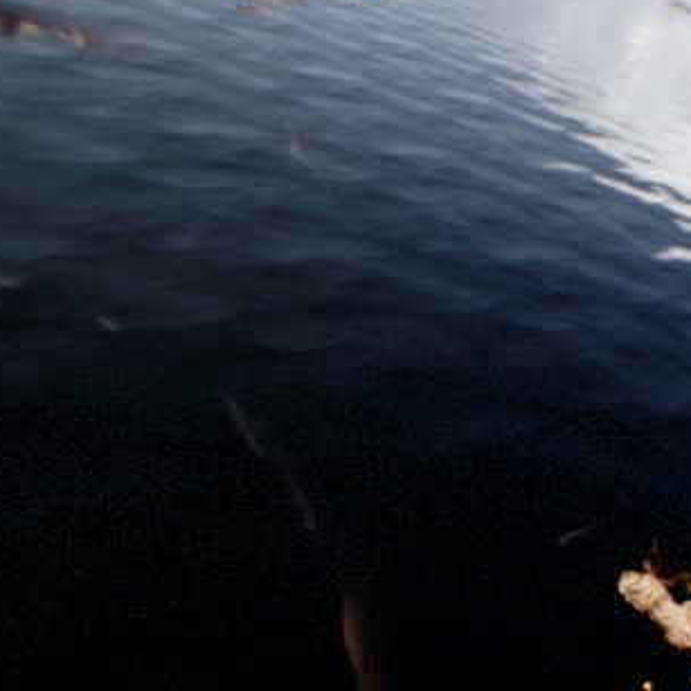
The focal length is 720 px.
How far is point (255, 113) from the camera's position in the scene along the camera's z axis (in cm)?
7469

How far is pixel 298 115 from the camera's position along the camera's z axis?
77.3m

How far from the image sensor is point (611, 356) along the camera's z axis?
51.5 m

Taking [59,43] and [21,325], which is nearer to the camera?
[21,325]

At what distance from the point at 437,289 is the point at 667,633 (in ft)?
101

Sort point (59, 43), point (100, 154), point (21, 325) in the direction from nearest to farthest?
point (21, 325)
point (100, 154)
point (59, 43)

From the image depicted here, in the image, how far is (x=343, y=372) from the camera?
139 ft

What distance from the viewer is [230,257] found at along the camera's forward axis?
50.7 metres

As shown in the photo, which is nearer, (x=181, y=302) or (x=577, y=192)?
(x=181, y=302)

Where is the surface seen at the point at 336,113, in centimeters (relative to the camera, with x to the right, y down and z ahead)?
(-9, -2274, 8098)

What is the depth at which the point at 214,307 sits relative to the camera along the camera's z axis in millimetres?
45317

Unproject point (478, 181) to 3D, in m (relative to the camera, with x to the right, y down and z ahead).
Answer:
(13.75, -15.94, 75.58)

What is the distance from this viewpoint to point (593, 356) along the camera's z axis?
50802 mm

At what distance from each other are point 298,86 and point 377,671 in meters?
70.7

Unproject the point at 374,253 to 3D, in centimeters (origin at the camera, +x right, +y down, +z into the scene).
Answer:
(255, -647, 5640)

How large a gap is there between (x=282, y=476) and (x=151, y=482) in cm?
565

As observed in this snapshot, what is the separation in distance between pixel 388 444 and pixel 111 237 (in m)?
22.8

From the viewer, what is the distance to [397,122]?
84.2 meters

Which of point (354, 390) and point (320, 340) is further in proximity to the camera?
point (320, 340)

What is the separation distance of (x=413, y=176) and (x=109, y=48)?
100 feet

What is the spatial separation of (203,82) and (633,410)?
5320 centimetres

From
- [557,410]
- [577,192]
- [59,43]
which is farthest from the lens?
[577,192]

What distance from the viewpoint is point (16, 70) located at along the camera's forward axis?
2682 inches
